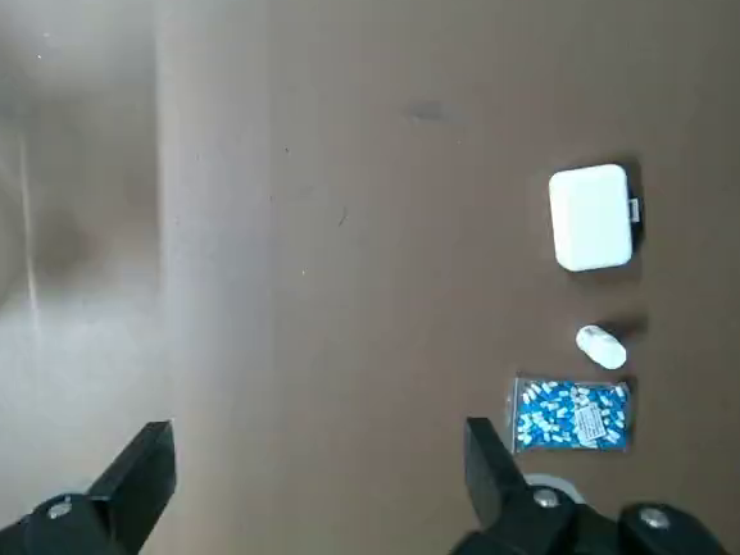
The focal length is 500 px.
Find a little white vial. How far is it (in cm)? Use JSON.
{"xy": [602, 346], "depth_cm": 52.6}
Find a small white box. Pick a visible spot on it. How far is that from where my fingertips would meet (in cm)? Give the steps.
Where the fingertips would meet: pixel (323, 423), depth ~ 15.6 cm
Small white box: pixel (590, 217), depth ~ 51.7 cm
Ahead = object depth - fingertip depth = 51.7 - 15.6 = 36.1 cm
Right of the fingertips ~ 25.9 cm
Down from the fingertips ~ -8.8 cm
Straight-line distance = sqrt(ahead**2 + right**2 + down**2) = sqrt(36.1**2 + 25.9**2 + (-8.8)**2) = 45.3 cm
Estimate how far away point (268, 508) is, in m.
0.62
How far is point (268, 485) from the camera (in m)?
0.62
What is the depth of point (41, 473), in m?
0.63
